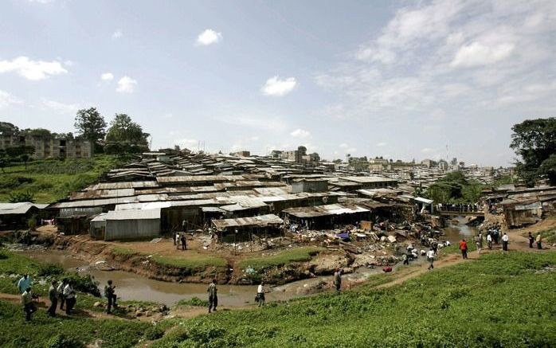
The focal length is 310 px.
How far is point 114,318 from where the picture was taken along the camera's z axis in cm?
1412

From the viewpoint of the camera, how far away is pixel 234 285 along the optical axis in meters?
21.8

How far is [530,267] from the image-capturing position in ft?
59.8

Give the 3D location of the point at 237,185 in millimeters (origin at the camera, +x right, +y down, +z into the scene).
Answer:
(-6378, 1768, 49594)

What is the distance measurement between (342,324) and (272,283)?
10130 millimetres

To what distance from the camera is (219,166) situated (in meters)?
73.1

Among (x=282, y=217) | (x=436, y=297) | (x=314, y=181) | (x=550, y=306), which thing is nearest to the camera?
(x=550, y=306)

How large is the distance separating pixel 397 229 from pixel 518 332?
27999 millimetres

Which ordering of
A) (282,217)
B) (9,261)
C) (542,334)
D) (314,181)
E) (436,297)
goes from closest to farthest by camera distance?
(542,334), (436,297), (9,261), (282,217), (314,181)

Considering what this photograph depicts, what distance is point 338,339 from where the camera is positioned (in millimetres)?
9797

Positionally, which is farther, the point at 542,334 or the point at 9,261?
the point at 9,261

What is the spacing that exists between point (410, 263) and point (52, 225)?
37.8 meters

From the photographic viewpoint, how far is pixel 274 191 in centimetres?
4641

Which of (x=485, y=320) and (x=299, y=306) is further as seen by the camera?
(x=299, y=306)

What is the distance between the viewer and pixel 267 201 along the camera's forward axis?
39062mm

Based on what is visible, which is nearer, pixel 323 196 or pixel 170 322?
pixel 170 322

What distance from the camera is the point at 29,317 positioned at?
12.3m

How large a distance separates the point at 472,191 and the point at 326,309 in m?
59.7

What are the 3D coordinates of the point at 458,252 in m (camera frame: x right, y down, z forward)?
(14.19, 6.20, 24.61)

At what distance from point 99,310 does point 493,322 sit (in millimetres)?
16499

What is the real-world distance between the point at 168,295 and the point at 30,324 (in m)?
9.07

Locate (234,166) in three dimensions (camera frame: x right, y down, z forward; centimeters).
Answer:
(-1070, -177, 7706)

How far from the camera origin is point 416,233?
3584cm
